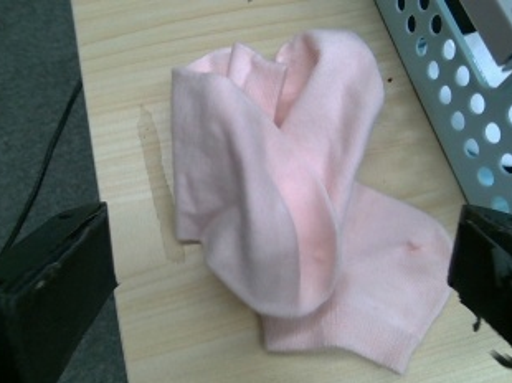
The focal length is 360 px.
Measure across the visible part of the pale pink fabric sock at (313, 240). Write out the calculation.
Real span ~ 17.0 cm
Edge pixels: (233, 47), (361, 353)
Span in the image = sqrt((361 - 233)**2 + (353 - 47)**2) = 332 px
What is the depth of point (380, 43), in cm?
21.5
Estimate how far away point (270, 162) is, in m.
0.163
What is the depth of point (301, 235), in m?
0.161
